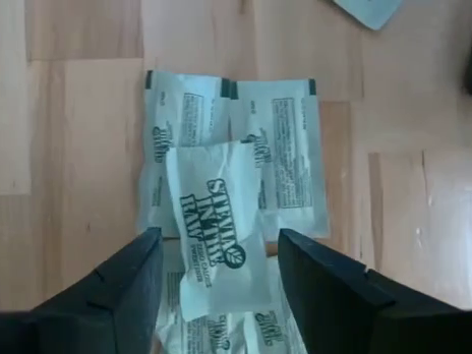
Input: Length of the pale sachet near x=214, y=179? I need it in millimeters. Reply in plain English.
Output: About 63 mm, I think.
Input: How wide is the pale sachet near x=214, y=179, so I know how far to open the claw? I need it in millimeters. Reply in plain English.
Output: 30 mm wide.
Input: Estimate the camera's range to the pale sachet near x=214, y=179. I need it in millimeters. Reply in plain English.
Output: Roughly 123 mm from the viewpoint.
